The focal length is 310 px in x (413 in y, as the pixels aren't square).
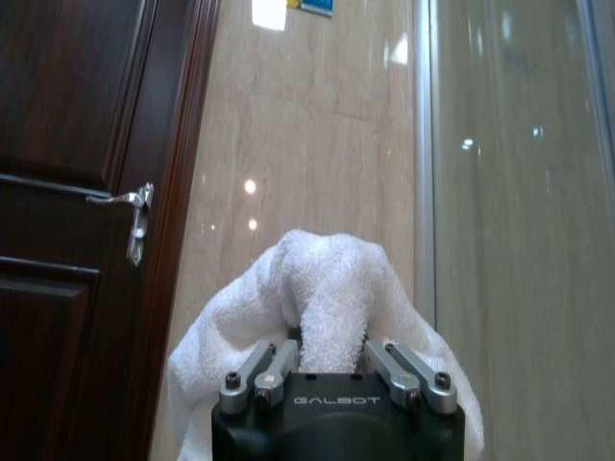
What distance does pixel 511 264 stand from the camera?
452 millimetres

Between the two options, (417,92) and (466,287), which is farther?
(417,92)

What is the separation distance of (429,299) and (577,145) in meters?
0.29

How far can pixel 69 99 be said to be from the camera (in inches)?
29.13

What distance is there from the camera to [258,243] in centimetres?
61.9

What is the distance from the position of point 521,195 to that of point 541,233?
61mm

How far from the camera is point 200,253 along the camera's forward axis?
589mm

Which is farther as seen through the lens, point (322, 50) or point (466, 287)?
point (322, 50)

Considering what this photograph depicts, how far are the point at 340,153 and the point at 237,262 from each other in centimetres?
29.0

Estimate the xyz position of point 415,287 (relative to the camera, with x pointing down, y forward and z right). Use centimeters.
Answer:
(7.6, 60.0, 20.2)

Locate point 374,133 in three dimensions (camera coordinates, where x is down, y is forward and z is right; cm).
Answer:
(-17.6, 72.4, 14.8)

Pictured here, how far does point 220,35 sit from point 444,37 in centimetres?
54.4

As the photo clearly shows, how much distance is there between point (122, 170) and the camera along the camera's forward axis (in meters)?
0.72

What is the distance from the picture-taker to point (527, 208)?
439 millimetres

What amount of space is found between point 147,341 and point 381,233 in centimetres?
47.0

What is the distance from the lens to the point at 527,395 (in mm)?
398

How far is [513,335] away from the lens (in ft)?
1.42

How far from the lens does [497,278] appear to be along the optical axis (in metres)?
0.47

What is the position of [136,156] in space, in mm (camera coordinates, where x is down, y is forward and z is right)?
(-140, 736, -413)

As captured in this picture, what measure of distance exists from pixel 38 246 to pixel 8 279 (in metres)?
0.07
